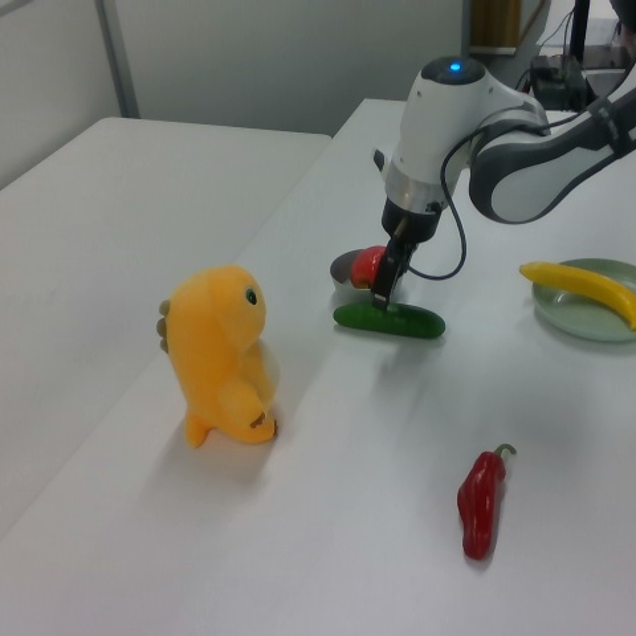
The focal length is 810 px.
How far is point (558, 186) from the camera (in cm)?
87.5
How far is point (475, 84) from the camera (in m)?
0.895
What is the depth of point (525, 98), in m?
0.947
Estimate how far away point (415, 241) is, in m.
1.050
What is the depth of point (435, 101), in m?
0.905
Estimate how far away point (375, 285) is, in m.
1.069
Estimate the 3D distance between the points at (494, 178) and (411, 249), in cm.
22.3
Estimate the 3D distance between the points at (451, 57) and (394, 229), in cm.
22.6
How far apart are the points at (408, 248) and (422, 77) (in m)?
0.243
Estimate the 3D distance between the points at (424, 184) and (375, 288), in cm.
16.4
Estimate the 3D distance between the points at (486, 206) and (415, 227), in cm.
14.7
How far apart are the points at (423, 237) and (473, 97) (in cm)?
20.8
